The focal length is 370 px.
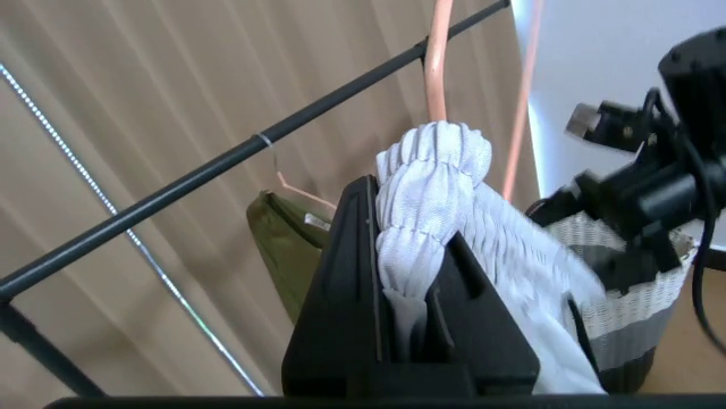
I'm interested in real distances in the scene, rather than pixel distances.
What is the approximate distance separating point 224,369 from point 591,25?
58.68 inches

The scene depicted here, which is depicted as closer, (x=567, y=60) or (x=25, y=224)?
(x=25, y=224)

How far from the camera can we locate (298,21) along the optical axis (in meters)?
0.721

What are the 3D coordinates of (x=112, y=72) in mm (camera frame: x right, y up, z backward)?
(-377, 202, -549)

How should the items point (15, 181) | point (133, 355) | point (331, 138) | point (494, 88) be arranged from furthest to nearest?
point (494, 88) → point (331, 138) → point (133, 355) → point (15, 181)

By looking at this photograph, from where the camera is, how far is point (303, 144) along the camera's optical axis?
2.573 ft

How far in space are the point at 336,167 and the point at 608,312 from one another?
69.2cm

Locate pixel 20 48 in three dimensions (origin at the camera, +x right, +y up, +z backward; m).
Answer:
(-0.453, 0.209, -0.483)

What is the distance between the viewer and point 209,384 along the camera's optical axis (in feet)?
2.428

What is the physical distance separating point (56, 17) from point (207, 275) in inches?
17.99

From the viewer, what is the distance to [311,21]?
2.420 feet

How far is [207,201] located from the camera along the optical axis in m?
0.678

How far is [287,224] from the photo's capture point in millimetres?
485

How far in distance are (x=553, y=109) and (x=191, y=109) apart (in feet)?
4.307

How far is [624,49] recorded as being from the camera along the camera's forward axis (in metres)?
1.220

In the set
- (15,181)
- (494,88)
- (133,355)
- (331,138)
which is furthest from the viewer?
(494,88)

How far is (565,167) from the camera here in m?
1.524

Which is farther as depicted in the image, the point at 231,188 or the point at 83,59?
the point at 231,188

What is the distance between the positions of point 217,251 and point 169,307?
0.126 m

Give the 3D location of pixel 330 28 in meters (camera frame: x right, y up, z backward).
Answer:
(-0.066, 0.369, -0.765)

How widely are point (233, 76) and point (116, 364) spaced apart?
1.796 ft

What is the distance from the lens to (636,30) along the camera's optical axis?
3.854 feet

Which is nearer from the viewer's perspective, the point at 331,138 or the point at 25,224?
the point at 25,224
